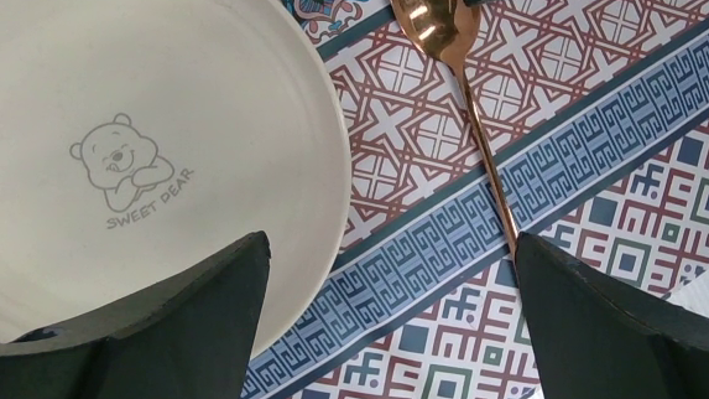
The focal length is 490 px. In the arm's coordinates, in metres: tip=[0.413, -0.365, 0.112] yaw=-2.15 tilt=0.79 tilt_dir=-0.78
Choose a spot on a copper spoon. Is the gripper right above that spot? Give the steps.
Copper spoon: pixel (433, 15)
Where the gripper would land: (357, 200)
Error right in the image ≈ 0.035 m
Error up in the image ≈ 0.086 m
Image right, in the arm's axes = (cos(yaw), sin(yaw)) = (cos(-2.15), sin(-2.15)) = (-0.547, -0.837)
Image up, in the arm's axes = (-sin(yaw), cos(yaw)) = (0.837, -0.547)
Move = error right × image right + error up × image up = 0.035 × (-0.547, -0.837) + 0.086 × (0.837, -0.547) = (0.053, -0.076) m
Goal = tip + move = (0.413, -0.365) + (0.053, -0.076) = (0.466, -0.441) m
Distance to move = √(0.053² + (-0.076)²) = 0.093 m
Lined up (within 0.02 m)? 0.093 ≥ 0.02, so no
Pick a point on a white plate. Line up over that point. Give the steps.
White plate: pixel (147, 56)
Where the gripper would land: (357, 200)
Error right in the image ≈ -0.091 m
Error up in the image ≈ 0.066 m
Image right, in the arm's axes = (cos(yaw), sin(yaw)) = (cos(-2.15), sin(-2.15)) = (-0.547, -0.837)
Image up, in the arm's axes = (-sin(yaw), cos(yaw)) = (0.837, -0.547)
Move = error right × image right + error up × image up = -0.091 × (-0.547, -0.837) + 0.066 × (0.837, -0.547) = (0.105, 0.040) m
Goal = tip + move = (0.413, -0.365) + (0.105, 0.040) = (0.518, -0.325) m
Distance to move = √(0.105² + 0.040²) = 0.112 m
Lined up before moving (within 0.02 m)? 0.112 ≥ 0.02, so no
